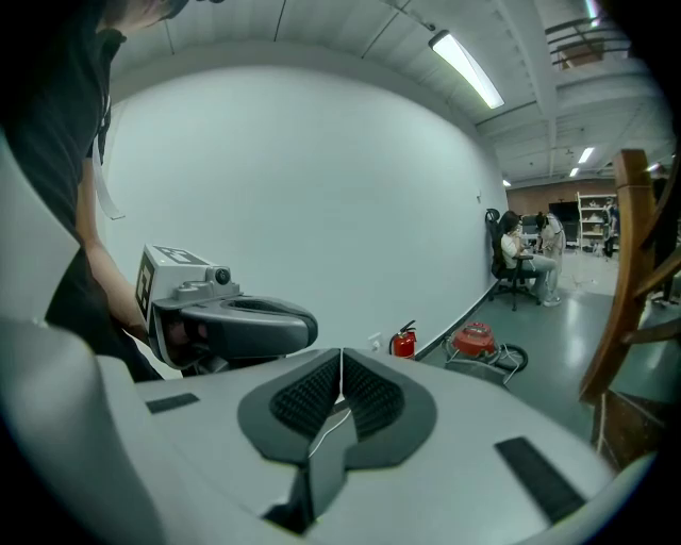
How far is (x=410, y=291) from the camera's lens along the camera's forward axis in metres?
1.000

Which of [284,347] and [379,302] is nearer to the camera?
[284,347]

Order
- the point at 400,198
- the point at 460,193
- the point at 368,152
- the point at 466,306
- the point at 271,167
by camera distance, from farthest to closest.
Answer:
the point at 466,306 → the point at 460,193 → the point at 400,198 → the point at 368,152 → the point at 271,167

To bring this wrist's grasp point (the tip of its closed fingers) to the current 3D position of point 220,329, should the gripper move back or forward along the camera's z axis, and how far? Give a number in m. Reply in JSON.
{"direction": "back", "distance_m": 0.024}

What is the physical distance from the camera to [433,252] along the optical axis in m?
1.082

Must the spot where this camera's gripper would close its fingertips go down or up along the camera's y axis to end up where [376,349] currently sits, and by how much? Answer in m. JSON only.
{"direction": "down", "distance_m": 0.444}

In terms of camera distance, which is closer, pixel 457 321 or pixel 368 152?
pixel 368 152

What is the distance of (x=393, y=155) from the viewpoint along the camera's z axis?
2.912 ft

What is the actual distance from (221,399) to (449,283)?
59.59 inches

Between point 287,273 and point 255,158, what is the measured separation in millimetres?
549

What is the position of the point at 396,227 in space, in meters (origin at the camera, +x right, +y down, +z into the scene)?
(0.336, -0.252, 0.919)

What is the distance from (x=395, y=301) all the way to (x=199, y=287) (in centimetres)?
97.4

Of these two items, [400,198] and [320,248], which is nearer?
[320,248]

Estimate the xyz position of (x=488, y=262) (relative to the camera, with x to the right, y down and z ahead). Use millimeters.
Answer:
(1904, -85, 1617)

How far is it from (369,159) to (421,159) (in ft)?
1.726

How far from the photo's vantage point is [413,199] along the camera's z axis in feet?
3.186

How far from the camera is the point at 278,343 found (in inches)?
3.48

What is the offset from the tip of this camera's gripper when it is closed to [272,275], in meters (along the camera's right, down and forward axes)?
(-0.288, -0.026, 0.556)

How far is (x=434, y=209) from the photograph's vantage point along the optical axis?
1.069 meters

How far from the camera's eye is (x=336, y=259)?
779mm

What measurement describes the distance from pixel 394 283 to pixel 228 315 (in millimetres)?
941

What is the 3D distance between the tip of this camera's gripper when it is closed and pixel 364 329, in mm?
833

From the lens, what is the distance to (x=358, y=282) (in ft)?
2.739

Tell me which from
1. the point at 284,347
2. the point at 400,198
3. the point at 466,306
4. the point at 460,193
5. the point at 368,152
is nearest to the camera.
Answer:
the point at 284,347

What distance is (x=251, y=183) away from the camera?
0.593 m

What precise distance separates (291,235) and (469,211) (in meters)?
1.736

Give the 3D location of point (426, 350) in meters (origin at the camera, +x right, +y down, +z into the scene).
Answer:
(0.697, 0.668, 1.130)
